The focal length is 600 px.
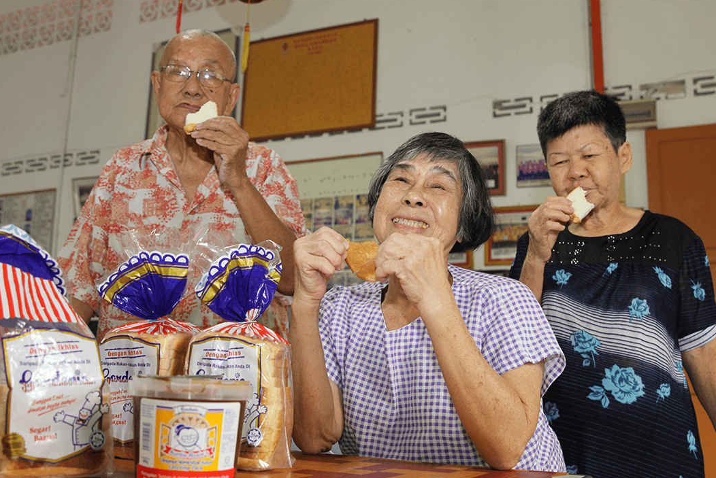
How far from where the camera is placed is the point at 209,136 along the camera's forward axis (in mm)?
1597

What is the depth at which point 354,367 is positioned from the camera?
4.53 ft

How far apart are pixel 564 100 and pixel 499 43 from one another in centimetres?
190

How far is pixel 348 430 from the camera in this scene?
1345mm

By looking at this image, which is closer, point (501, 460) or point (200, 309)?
point (501, 460)

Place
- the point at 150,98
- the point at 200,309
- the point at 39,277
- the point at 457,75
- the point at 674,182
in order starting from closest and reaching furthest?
the point at 39,277, the point at 200,309, the point at 674,182, the point at 457,75, the point at 150,98

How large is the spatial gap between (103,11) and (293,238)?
4.31 meters

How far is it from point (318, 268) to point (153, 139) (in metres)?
1.11

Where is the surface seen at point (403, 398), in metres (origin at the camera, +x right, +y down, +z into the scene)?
(0.10, 0.35, 1.31)

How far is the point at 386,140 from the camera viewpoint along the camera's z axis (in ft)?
13.0

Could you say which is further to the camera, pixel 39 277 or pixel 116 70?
pixel 116 70

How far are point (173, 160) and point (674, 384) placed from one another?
167 centimetres

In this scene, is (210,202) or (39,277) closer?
(39,277)

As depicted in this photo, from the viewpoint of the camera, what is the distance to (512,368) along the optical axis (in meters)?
1.17

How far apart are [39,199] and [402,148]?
4.31 meters

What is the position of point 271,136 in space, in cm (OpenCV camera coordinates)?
(-62, -74, 427)

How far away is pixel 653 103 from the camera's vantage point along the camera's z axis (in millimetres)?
3298

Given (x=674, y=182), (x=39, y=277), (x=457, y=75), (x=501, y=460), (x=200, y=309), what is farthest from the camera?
(x=457, y=75)

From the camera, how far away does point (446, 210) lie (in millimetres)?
1437

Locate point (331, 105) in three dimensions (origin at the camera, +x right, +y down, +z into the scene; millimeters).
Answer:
(-186, -927, 4120)

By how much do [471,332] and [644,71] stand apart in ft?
8.95

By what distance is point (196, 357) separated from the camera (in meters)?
0.94

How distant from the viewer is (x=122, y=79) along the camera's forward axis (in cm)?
482
